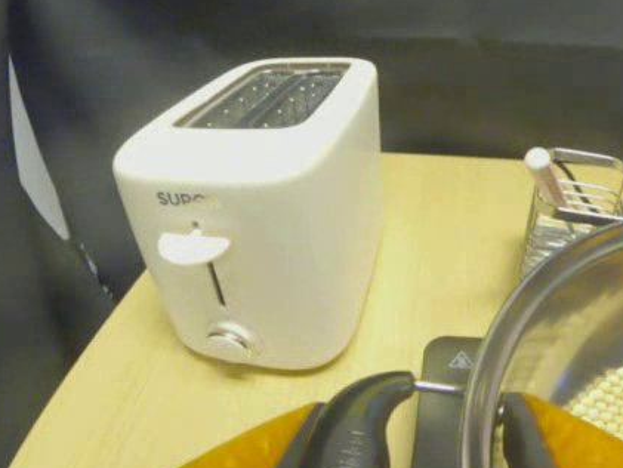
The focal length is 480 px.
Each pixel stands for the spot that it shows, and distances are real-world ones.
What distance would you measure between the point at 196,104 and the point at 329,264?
0.160 metres

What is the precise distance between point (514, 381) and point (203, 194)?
0.597ft

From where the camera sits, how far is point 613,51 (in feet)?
1.446

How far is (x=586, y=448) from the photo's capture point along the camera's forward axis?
0.309ft

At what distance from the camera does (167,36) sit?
0.565 m

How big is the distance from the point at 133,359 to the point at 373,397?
0.332 m

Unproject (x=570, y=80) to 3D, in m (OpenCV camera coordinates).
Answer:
(0.311, -0.213, 0.485)

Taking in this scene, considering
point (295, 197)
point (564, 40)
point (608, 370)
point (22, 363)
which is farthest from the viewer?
point (22, 363)

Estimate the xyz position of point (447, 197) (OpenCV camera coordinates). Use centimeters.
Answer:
(15.8, -4.7, 53.0)

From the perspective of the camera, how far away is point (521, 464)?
9.6 cm

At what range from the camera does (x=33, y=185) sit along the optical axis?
69.8cm

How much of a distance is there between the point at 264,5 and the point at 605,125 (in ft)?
1.551

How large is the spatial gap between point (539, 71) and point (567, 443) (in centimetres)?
52.7

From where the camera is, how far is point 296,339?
0.329 metres

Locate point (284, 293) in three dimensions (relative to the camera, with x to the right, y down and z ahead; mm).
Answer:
(-18, 43, 296)

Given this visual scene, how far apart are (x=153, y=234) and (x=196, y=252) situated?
0.109 feet

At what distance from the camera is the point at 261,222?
0.843 feet

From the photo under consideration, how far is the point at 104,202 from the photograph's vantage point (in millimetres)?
774

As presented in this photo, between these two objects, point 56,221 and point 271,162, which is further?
point 56,221

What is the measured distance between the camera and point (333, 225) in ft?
0.927

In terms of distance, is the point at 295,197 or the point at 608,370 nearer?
the point at 608,370

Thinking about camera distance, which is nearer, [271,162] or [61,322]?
[271,162]

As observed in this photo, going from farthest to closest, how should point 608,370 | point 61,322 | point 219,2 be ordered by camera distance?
1. point 61,322
2. point 219,2
3. point 608,370
